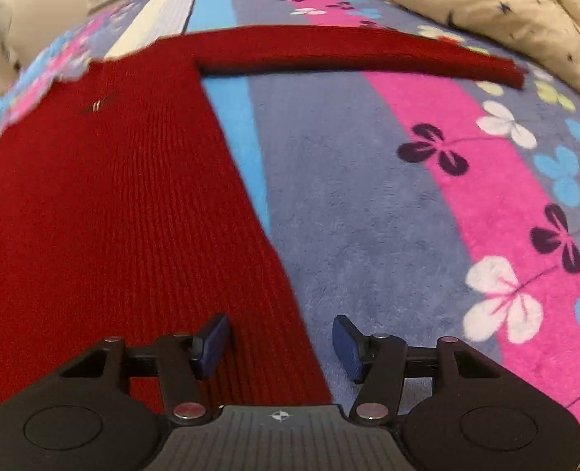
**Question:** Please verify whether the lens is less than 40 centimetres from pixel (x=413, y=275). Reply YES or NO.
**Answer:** YES

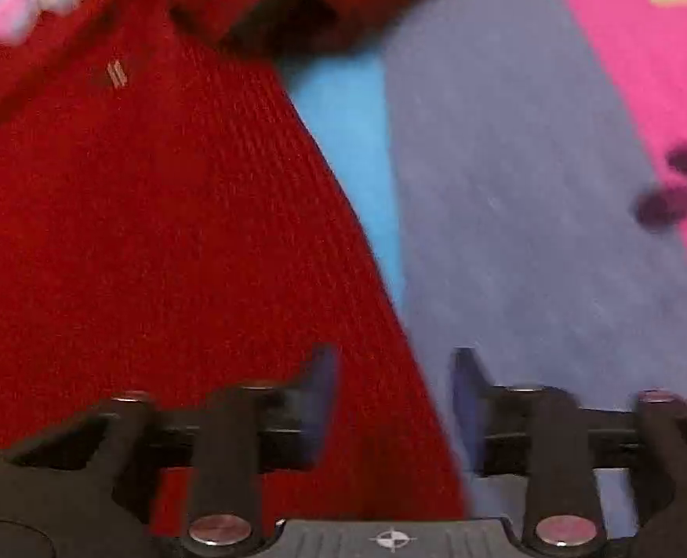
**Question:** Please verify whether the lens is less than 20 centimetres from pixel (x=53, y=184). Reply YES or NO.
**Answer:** NO

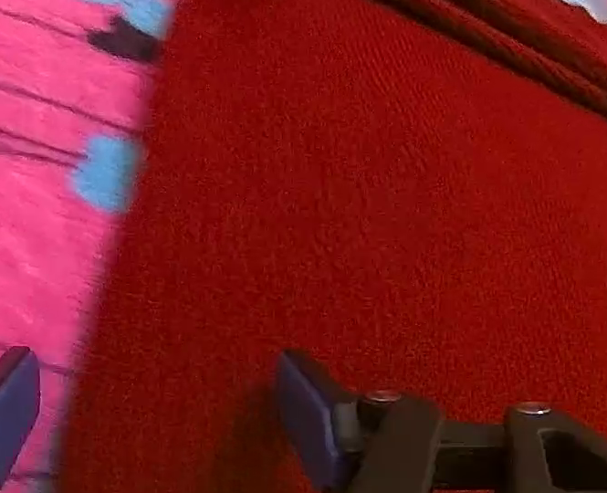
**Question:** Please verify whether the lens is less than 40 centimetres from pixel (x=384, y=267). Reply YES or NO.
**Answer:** YES

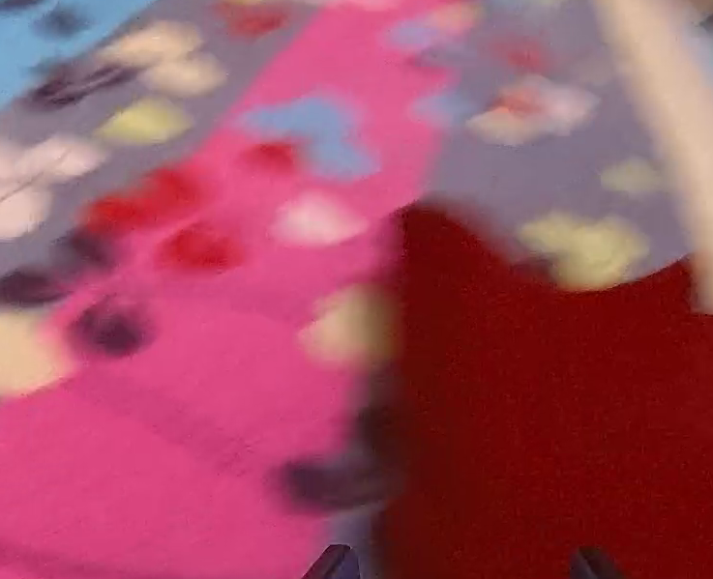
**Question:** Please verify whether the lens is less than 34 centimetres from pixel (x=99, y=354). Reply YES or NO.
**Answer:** YES

